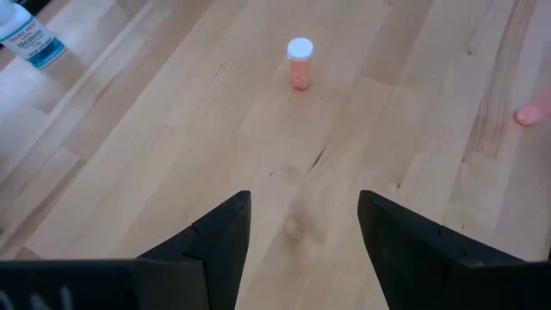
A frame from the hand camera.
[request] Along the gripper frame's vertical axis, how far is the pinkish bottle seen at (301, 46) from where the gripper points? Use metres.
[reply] Shift 0.065 m up.
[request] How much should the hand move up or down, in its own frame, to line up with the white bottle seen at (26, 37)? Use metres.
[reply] Move the gripper 0.079 m up.
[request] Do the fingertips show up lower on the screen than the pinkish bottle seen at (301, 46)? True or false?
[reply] True.
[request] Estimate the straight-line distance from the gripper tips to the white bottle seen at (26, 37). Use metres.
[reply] 0.439 m, roughly.
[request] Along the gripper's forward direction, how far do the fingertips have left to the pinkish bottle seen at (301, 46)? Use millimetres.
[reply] 211 mm ahead.
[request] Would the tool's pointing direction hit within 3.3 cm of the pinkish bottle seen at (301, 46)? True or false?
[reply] false
